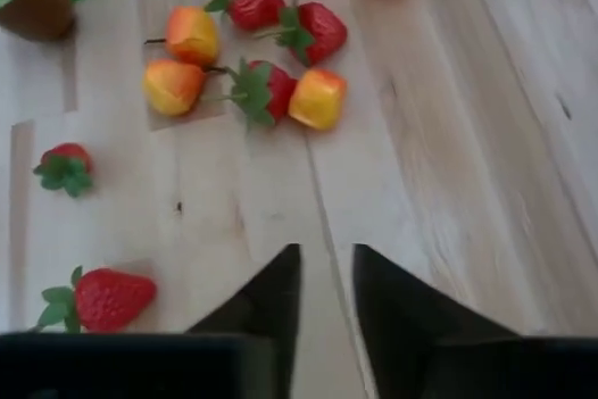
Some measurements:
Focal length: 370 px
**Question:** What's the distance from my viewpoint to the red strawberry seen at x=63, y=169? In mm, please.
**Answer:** From the lens, the red strawberry seen at x=63, y=169 is about 196 mm away.

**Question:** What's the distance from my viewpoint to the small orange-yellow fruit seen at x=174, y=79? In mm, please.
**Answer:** From the lens, the small orange-yellow fruit seen at x=174, y=79 is about 196 mm away.

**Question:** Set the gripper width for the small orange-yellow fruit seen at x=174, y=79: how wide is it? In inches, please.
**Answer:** The small orange-yellow fruit seen at x=174, y=79 is approximately 1.2 in in width.

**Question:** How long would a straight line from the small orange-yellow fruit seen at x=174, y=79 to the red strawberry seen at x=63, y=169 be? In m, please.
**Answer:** As the crow flies, the small orange-yellow fruit seen at x=174, y=79 to the red strawberry seen at x=63, y=169 is 0.077 m.

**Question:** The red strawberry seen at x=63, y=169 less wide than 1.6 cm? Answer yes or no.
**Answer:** no

